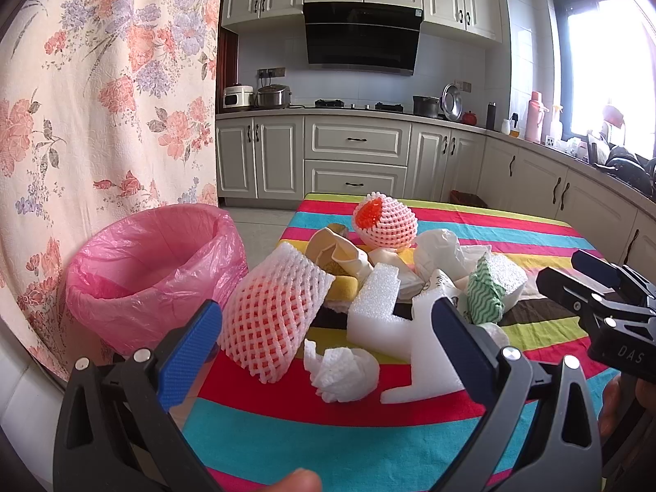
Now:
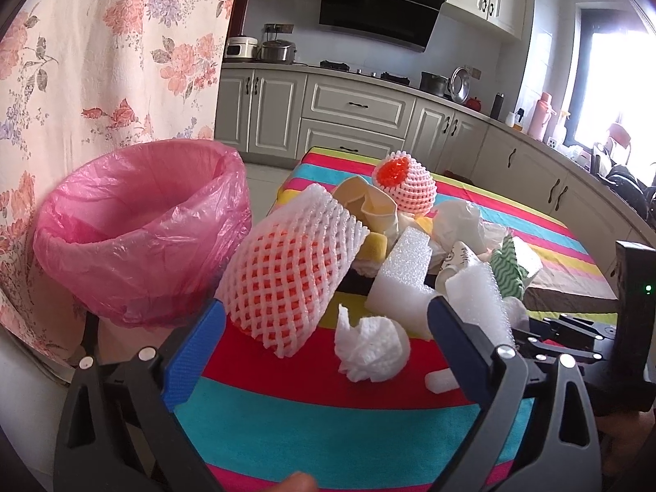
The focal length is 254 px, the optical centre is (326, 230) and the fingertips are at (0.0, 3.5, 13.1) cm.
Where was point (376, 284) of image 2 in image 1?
[349, 320]
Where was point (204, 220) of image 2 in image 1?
[201, 278]
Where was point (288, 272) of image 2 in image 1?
[264, 316]
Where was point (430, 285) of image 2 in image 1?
[400, 314]
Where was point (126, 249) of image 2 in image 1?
[142, 303]
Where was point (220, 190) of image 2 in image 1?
[212, 252]
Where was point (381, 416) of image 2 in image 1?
[353, 431]
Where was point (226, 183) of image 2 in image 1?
[217, 245]
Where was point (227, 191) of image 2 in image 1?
[219, 252]
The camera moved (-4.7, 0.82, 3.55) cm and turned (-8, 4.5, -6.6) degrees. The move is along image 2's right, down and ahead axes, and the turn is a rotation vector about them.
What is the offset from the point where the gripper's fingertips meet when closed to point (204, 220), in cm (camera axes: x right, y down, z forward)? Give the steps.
Same point in image 1: (201, 278)
Lens distortion: too large to triangulate
Depth ≈ 17.5 cm
Right of the camera ≈ -9.1 cm
Down from the camera ≈ -0.7 cm
Offset = (right, down, depth) - fingertips = (-9.1, -0.7, 17.5) - (0.0, 3.5, 13.1) = (-9.1, -4.2, 4.4) cm
Is that point where the fingertips would close? no
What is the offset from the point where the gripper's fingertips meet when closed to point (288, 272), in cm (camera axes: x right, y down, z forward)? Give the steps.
Same point in image 1: (264, 316)
Lens distortion: too large to triangulate
Depth ≈ 15.8 cm
Right of the camera = (x - centre x) · depth / focal length = (288 - 326) · 15.8 / 254 = -2.4 cm
Down from the camera = (y - centre y) · depth / focal length = (272 - 230) · 15.8 / 254 = 2.6 cm
Offset = (right, down, depth) - fingertips = (-2.4, 2.6, 15.8) - (0.0, 3.5, 13.1) = (-2.4, -0.9, 2.7) cm
Is that point where the fingertips would close? no
